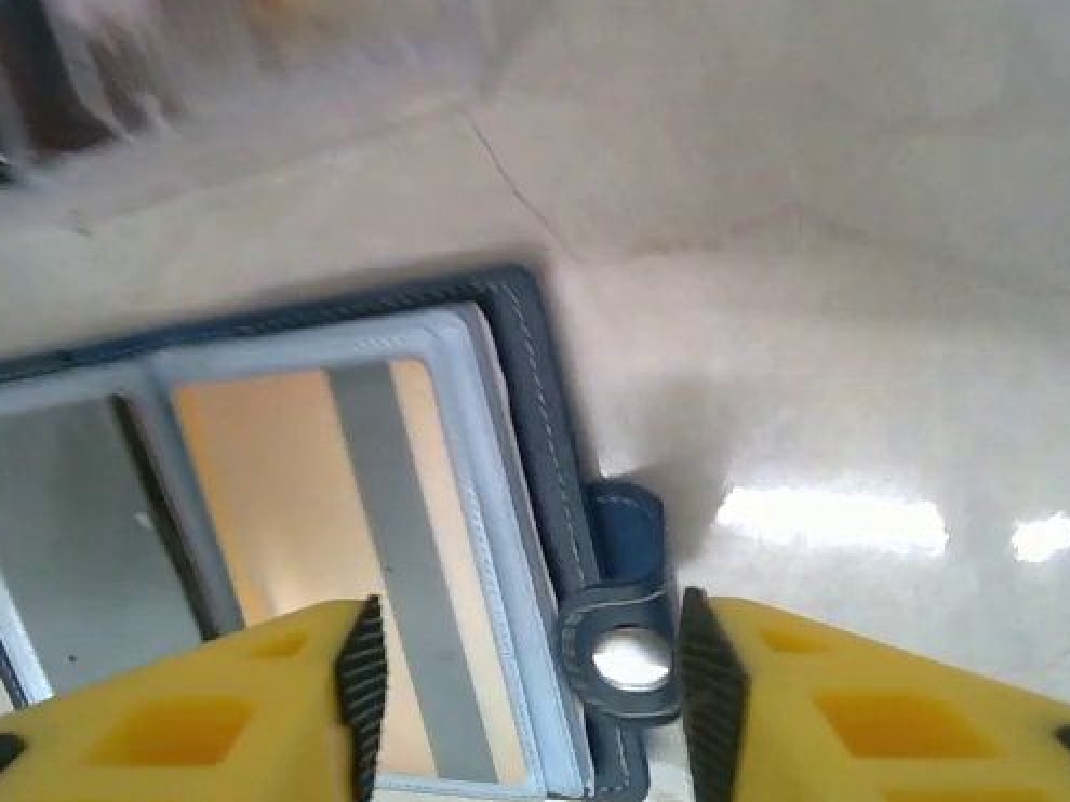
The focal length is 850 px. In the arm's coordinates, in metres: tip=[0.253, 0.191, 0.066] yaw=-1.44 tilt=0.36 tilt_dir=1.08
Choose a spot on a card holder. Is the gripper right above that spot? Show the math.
Card holder: at (597, 535)
Where the gripper would land: (627, 443)
Gap right in the image ~ -0.004 m
Gap up in the image ~ -0.017 m
Image right, in the arm's axes = (cos(yaw), sin(yaw)) = (cos(-1.44), sin(-1.44)) = (0.130, -0.991)
Image up, in the arm's axes = (-sin(yaw), cos(yaw)) = (0.991, 0.130)
Move = gap right * image right + gap up * image up = -0.004 * (0.130, -0.991) + (-0.017) * (0.991, 0.130) = (-0.017, 0.002) m
Target = tip + move = (0.253, 0.191) + (-0.017, 0.002) = (0.236, 0.193) m
Distance to move = sqrt((-0.017)**2 + 0.002**2) = 0.017 m
Lined up (within 0.02 m)? 0.017 < 0.02, so yes
